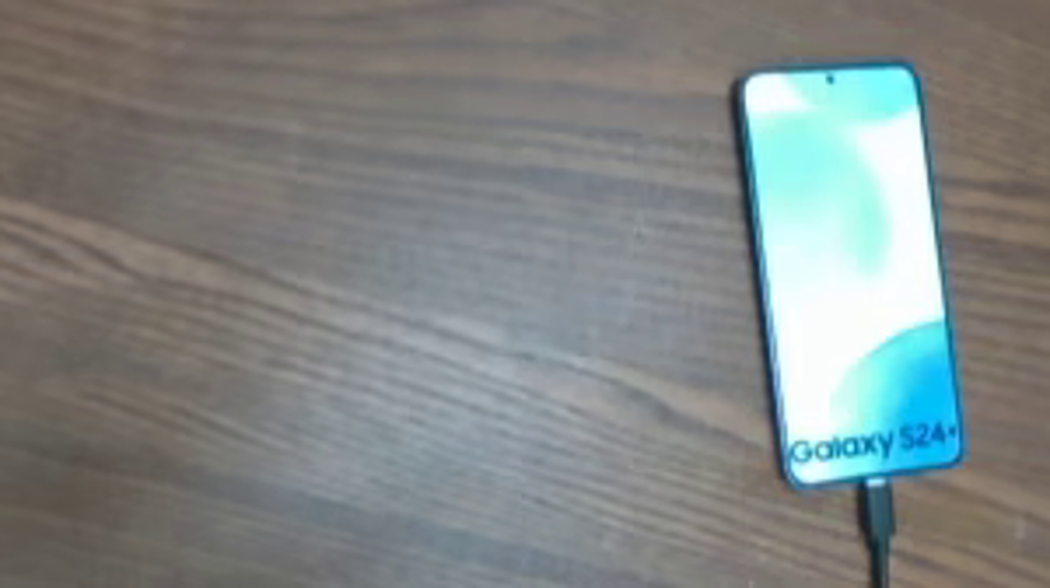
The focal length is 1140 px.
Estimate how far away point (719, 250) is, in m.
0.428
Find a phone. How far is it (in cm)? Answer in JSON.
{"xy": [859, 337], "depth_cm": 43.0}
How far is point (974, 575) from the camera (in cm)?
44.8
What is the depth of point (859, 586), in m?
0.437
